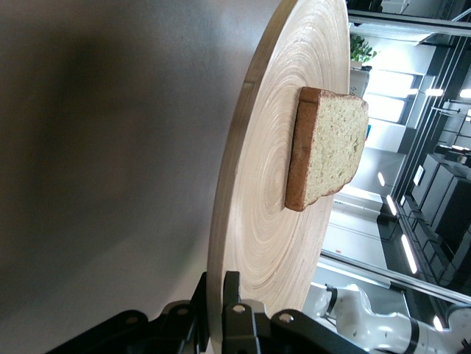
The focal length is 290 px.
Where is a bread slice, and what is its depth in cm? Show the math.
Pixel: (331, 125)
Opposite edges: (319, 197), (336, 94)
Apparent size = √((336 - 319)² + (197 - 94)²) = 104 px
Actual size ≈ 9.4 cm
Depth = focal length × actual size / apparent size = 290 × 9.4 / 104 = 26.2 cm
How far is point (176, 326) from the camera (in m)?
0.107
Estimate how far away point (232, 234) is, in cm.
16.8
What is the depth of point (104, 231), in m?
0.193
